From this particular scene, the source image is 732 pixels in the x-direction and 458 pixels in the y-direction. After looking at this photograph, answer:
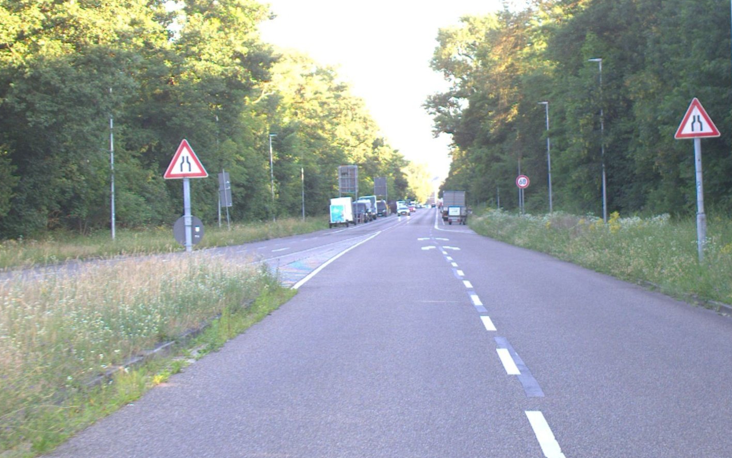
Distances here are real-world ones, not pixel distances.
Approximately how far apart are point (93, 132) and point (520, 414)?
211 feet

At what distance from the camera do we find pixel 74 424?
1108cm

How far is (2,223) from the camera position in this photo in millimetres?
78138

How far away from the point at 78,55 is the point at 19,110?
421 centimetres

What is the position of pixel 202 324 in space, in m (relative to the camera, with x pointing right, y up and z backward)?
(-1.92, -1.11, -20.81)

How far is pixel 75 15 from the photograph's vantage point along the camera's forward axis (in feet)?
241

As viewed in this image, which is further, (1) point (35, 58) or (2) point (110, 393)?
(1) point (35, 58)

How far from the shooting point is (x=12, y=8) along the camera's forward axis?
7076 cm

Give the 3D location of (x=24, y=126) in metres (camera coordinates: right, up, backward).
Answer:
(-15.02, 4.46, -77.70)

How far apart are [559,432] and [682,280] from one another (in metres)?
20.8

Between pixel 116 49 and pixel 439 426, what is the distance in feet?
209

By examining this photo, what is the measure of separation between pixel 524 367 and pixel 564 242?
133 feet

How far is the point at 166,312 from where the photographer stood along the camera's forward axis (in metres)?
19.6

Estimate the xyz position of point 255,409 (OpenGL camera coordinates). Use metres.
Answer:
(-0.86, -1.38, -13.63)

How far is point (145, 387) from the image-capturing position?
14.4 meters

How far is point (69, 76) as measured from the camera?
72.5m

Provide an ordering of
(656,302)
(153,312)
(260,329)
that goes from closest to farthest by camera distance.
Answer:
(153,312)
(260,329)
(656,302)

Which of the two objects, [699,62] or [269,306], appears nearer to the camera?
[269,306]

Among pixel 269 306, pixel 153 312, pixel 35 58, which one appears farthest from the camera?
pixel 35 58

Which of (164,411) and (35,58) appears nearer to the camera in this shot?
(164,411)

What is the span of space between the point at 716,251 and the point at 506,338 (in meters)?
12.2

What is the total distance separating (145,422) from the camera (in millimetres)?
12753

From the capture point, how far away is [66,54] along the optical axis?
72.3 metres
